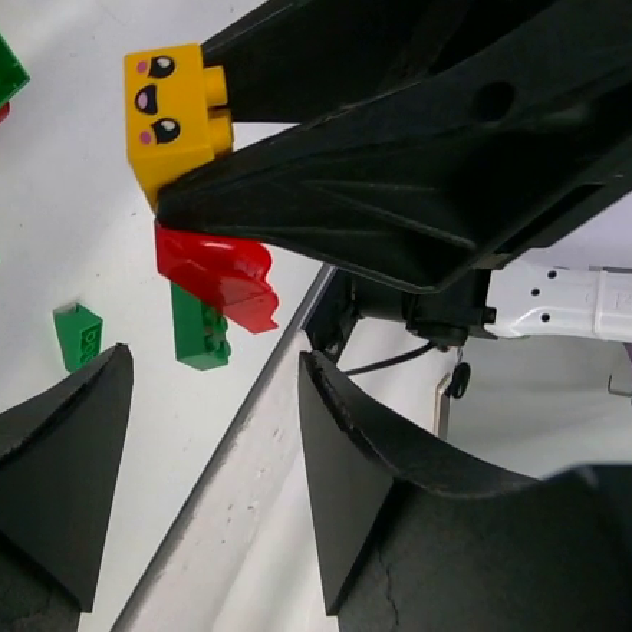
Can you estimate how wide the yellow brick actually is?
Answer:
Just about 24 millimeters.
Let me check the distance from the white arm link located at (599, 302) to the yellow brick located at (175, 112).
Answer:
Close to 420 millimeters.
